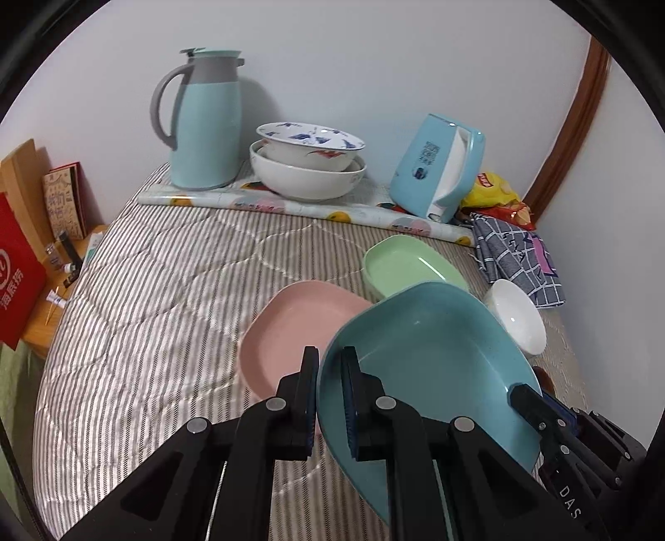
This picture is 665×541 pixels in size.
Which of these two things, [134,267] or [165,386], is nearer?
[165,386]

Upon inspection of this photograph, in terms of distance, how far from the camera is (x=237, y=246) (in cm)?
31.2

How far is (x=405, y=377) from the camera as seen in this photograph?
0.457 feet

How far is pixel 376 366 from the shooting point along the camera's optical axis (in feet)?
0.450

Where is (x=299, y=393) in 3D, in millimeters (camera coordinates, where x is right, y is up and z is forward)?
(-11, -38, 87)

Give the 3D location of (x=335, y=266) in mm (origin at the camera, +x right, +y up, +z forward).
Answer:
(9, 29, 327)

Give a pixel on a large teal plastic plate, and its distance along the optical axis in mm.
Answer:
(432, 366), 147 mm

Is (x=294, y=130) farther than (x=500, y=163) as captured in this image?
No

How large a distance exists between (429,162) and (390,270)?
8.66 inches

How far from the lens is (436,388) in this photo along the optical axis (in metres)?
0.140

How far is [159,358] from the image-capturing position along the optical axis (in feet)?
0.653

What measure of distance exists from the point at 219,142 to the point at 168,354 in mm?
315

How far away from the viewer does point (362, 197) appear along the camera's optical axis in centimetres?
46.3

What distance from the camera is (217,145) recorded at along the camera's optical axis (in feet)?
1.069

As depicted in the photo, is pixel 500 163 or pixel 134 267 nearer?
pixel 134 267

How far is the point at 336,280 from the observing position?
31.3 centimetres

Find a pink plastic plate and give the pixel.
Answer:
(291, 329)

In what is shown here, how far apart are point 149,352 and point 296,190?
283mm

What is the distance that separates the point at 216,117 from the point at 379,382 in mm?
399
